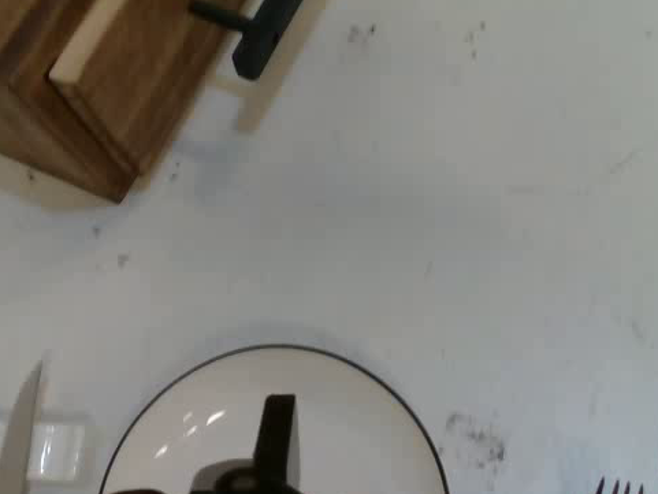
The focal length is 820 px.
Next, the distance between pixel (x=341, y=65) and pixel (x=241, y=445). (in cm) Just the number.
25.1
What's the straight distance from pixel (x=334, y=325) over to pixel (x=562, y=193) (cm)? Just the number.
15.4
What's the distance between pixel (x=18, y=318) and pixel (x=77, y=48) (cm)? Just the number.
18.0
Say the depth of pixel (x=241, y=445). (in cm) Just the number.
45.9
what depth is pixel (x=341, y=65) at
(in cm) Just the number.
54.3
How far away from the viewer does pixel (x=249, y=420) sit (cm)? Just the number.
46.1
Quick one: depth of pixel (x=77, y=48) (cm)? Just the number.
42.6
